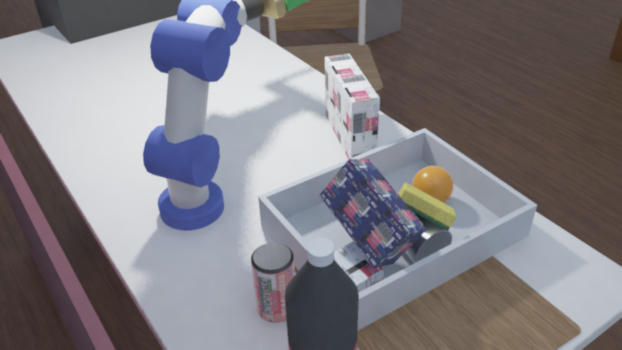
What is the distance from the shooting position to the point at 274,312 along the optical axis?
95.0cm

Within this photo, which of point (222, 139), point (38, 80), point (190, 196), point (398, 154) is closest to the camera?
point (190, 196)

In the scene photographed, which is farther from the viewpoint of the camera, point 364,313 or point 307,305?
point 364,313

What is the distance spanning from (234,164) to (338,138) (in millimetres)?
245

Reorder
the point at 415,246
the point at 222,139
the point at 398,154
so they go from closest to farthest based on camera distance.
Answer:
the point at 415,246, the point at 398,154, the point at 222,139

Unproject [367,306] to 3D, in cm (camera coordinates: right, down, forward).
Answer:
(8.8, 20.4, 93.1)

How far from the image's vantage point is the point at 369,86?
1256 mm

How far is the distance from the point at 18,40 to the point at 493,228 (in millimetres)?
1549

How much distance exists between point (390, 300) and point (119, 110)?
0.893 metres

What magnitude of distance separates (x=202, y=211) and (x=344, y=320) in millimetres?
523

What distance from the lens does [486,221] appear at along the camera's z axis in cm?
114.2

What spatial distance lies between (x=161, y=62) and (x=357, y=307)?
1.906 feet

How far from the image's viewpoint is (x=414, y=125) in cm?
292.4

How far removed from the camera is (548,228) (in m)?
1.130

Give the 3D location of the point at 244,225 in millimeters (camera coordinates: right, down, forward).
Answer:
(-129, 97, 1157)

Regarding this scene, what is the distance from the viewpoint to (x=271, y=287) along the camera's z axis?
91.5cm

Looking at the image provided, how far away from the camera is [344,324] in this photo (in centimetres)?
69.2

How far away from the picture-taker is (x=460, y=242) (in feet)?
3.268

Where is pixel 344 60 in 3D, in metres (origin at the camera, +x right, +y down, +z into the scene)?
(0.076, -0.256, 1.351)

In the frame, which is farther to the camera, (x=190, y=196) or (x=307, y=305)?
(x=190, y=196)

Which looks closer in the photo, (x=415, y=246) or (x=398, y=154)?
(x=415, y=246)

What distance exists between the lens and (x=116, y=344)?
6.391 ft

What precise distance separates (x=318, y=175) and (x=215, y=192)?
0.681 feet
